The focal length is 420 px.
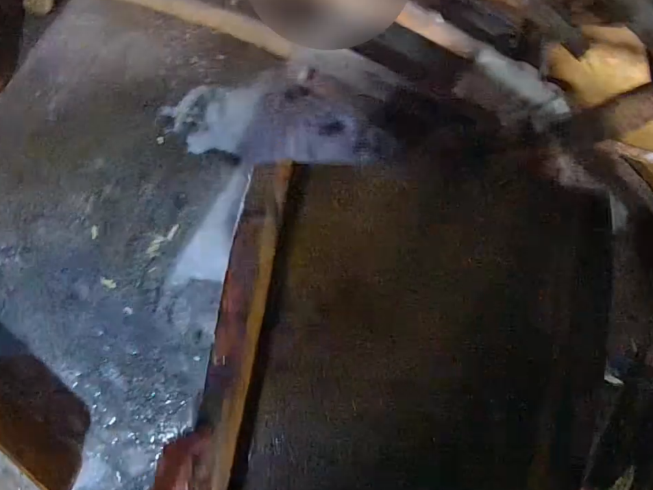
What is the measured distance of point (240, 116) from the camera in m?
1.108

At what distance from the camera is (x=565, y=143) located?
77.4cm

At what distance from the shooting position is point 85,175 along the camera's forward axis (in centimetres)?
102.4

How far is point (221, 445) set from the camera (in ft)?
1.570

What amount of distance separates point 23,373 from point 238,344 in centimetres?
84.9

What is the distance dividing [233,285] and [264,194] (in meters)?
0.129

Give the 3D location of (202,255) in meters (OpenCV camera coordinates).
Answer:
(-0.319, 0.025, 1.061)

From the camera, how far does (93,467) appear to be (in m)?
0.908

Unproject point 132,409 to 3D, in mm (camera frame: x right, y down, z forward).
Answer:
(-511, 434, 976)

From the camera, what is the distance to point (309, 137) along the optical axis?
1.118 metres

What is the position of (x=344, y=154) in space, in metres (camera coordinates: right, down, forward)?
(0.052, -0.243, 1.126)

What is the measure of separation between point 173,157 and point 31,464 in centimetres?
96.3

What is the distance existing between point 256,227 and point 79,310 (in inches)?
28.46

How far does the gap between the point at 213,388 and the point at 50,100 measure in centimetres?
104.7

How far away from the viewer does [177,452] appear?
0.488 metres

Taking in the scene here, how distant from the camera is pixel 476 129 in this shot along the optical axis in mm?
802

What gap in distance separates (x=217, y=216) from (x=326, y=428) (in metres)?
0.687

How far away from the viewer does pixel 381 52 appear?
0.914 meters
